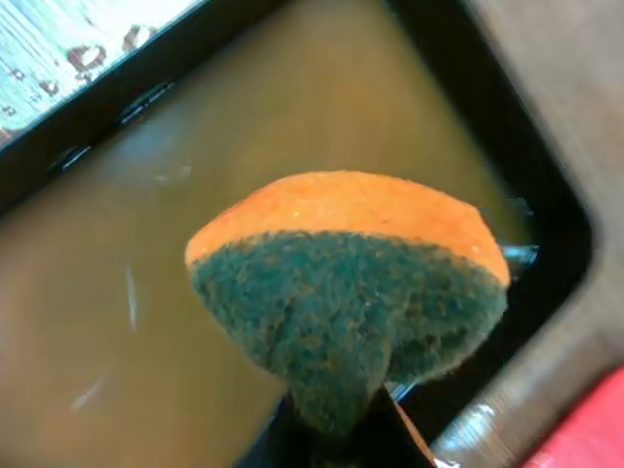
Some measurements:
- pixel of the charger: charger not visible
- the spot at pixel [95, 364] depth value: 17.2 cm
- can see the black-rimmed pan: true
